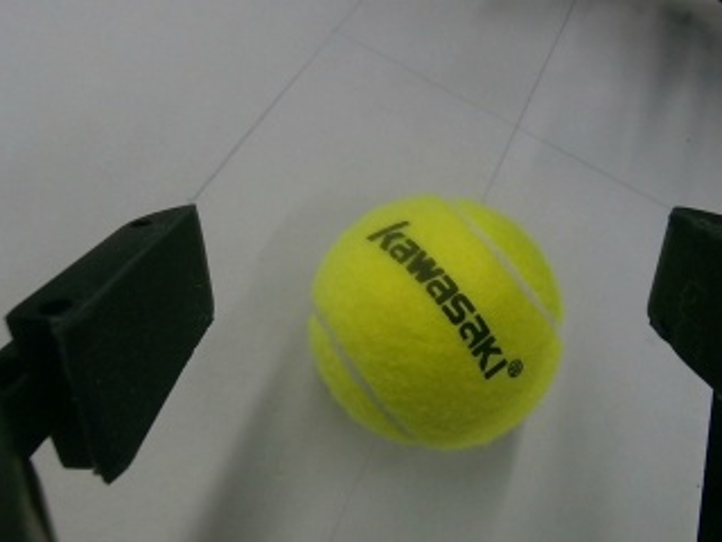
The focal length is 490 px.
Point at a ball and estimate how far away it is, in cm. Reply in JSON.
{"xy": [434, 319], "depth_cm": 10.1}
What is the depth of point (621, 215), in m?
0.21
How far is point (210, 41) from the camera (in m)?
0.20
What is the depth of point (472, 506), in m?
0.14
